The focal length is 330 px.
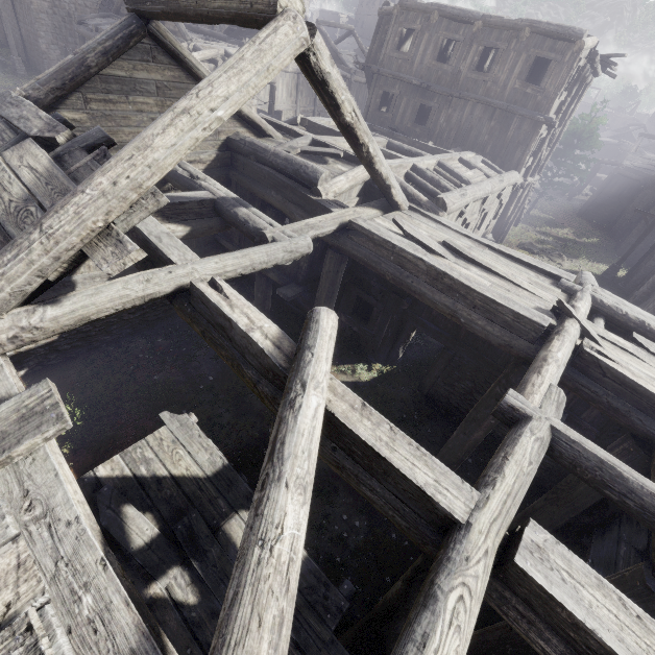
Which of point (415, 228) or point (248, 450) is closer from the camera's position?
point (415, 228)

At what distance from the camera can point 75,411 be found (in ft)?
25.6

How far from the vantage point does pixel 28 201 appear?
3.98 metres

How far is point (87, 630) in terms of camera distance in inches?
77.4

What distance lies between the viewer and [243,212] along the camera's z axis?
21.3ft

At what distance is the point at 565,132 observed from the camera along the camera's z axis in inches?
1100

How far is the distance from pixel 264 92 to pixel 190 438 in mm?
27306

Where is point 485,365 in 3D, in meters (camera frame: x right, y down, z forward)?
(4.45, 1.08, 9.44)

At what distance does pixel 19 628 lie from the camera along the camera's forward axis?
1.85 m

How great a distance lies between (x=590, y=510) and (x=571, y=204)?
42496 millimetres

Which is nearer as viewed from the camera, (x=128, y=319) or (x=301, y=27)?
(x=301, y=27)

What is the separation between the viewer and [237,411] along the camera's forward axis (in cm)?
950

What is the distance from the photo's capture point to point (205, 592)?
14.8ft

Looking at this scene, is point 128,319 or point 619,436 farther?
point 128,319

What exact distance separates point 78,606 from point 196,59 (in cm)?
969

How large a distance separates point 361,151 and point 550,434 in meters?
5.50

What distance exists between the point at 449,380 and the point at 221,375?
7.10 metres

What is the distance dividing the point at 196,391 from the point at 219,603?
5959mm

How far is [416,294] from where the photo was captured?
271 inches

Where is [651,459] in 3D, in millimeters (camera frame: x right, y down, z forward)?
(4822, 1967, 5012)

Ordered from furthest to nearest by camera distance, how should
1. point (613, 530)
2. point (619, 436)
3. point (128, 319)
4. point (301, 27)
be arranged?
point (128, 319), point (619, 436), point (613, 530), point (301, 27)

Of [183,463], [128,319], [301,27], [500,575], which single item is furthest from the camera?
[128,319]

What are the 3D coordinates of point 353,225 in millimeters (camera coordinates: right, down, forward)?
(556, -2230, 7322)
